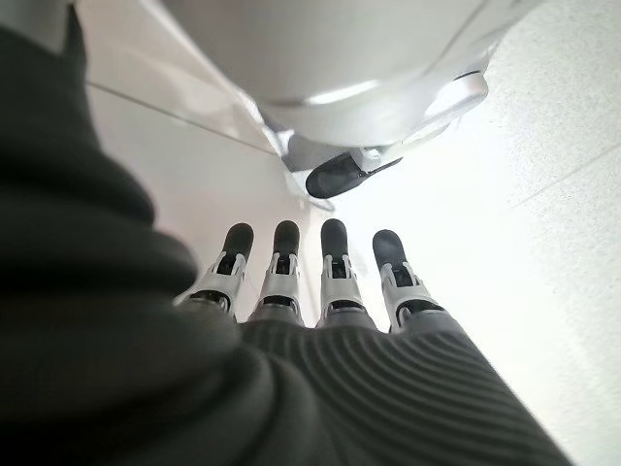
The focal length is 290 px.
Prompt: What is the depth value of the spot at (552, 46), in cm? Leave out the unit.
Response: 44.2

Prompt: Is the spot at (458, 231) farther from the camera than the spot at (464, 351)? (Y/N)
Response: Y.

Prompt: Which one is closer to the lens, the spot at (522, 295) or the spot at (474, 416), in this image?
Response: spot at (474, 416)

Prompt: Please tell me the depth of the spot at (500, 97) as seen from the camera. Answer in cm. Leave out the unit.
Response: 47.0

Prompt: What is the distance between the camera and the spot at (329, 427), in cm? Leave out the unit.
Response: 5.0

